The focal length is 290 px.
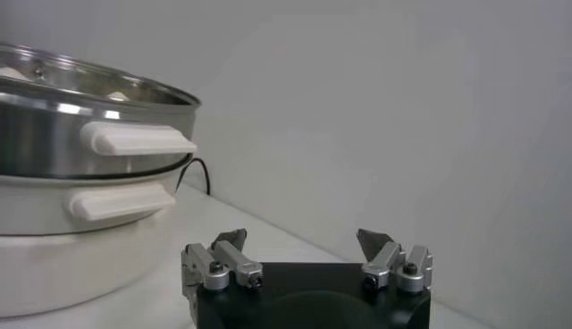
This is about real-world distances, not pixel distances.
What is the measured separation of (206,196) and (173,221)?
0.134 metres

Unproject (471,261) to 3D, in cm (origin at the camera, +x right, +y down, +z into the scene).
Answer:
(28.7, 15.1, 45.7)

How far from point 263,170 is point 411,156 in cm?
27.8

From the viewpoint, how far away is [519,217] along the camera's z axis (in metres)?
0.423

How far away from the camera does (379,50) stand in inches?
18.63

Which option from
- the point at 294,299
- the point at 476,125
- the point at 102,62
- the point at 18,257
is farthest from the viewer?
the point at 102,62

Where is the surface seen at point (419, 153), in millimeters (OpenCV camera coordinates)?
(208, -20, 467)

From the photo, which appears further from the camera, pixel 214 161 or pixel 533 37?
pixel 214 161

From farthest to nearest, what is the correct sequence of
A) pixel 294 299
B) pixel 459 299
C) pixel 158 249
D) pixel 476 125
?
pixel 459 299, pixel 476 125, pixel 158 249, pixel 294 299

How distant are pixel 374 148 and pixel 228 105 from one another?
30.9 cm

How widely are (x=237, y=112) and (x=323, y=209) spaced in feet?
0.858

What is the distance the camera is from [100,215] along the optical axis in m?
0.233

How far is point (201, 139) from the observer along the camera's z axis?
646mm

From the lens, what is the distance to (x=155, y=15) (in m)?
0.661

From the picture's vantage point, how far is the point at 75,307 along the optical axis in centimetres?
30.0

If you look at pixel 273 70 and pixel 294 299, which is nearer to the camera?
pixel 294 299

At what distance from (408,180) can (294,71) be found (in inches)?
11.01

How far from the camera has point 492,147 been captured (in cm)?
42.5

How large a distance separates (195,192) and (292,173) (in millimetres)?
237

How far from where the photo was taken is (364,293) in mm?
143

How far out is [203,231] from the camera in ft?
1.680

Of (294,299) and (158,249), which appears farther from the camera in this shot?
(158,249)

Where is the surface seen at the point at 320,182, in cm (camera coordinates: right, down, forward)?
(5.8, 3.2, 54.4)
